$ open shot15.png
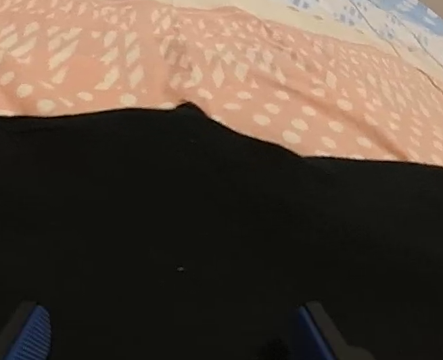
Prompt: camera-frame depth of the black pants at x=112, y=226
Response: 136 millimetres.

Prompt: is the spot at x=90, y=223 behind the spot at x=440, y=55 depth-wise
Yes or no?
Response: No.

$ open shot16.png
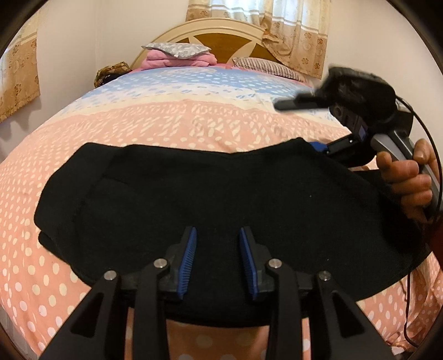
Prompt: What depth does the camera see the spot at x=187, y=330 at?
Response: 75 millimetres.

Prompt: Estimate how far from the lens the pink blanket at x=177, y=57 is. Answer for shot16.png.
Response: 901 millimetres.

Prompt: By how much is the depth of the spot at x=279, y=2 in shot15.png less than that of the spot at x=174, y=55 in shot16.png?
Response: 458 millimetres.

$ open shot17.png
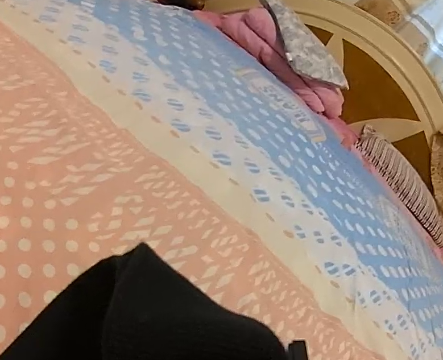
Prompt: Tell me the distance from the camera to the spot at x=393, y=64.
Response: 1500 millimetres.

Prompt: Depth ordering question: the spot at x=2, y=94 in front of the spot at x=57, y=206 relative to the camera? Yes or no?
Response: No.

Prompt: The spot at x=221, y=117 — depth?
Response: 569 millimetres.

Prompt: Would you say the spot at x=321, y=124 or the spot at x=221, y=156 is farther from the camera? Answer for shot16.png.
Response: The spot at x=321, y=124.

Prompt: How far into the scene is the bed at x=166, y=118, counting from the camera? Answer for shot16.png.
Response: 266 millimetres.

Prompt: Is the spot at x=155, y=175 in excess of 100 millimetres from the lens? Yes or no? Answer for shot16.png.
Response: Yes.

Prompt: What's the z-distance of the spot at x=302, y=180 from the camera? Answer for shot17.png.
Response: 604 millimetres.

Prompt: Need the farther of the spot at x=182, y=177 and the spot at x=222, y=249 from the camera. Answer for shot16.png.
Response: The spot at x=182, y=177.

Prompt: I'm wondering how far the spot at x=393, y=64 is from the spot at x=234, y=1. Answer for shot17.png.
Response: 828 millimetres.

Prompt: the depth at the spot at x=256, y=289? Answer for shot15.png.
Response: 135 millimetres.

